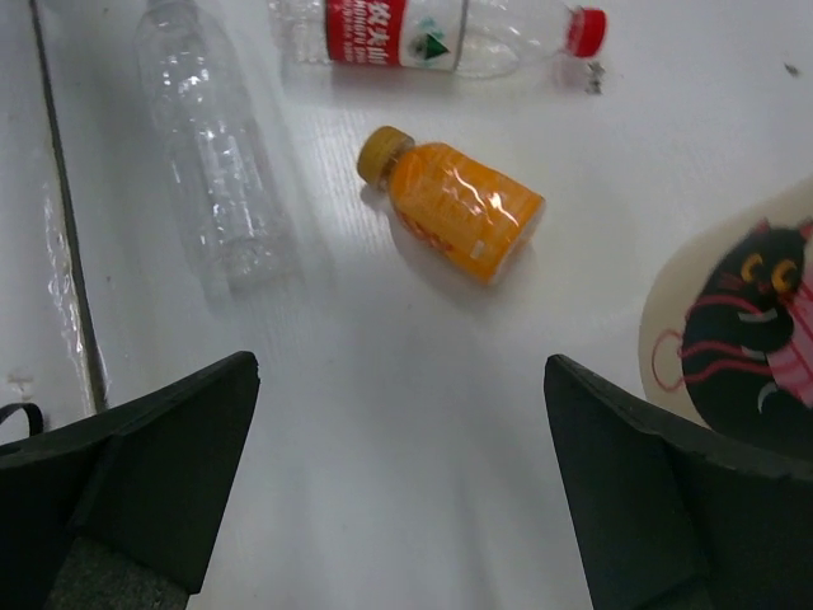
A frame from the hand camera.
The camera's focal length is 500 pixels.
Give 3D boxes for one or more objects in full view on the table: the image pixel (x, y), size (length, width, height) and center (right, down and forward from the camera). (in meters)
orange bottle: [463, 207], [0.114, 0.054, 0.062], [0.019, -0.063, 0.313] m

